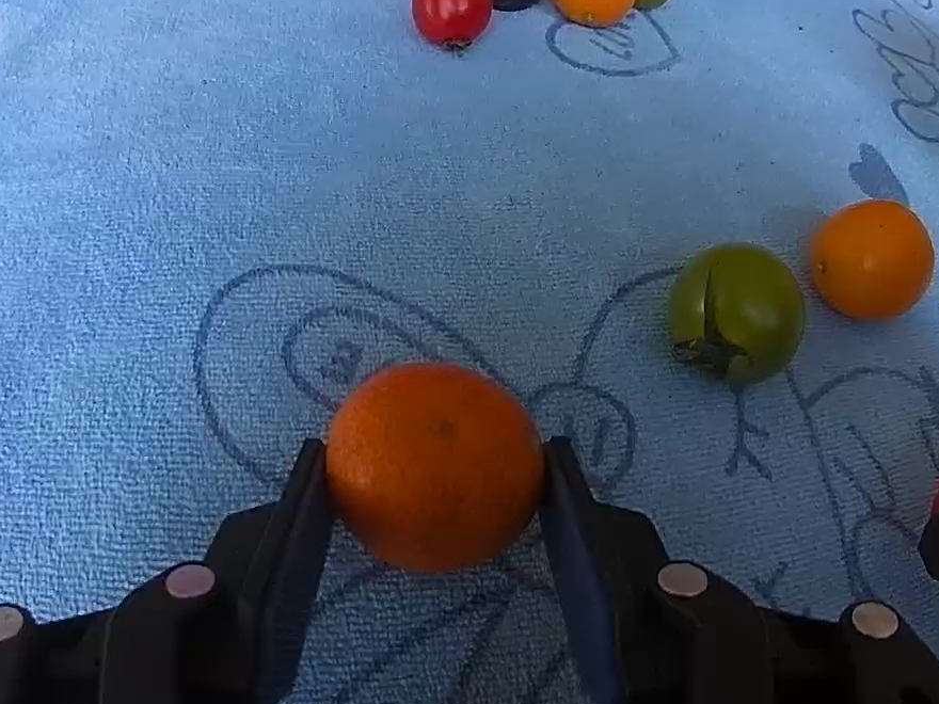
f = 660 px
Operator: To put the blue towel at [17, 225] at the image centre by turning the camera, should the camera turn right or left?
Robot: left
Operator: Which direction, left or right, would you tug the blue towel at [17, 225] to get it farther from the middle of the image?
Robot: left
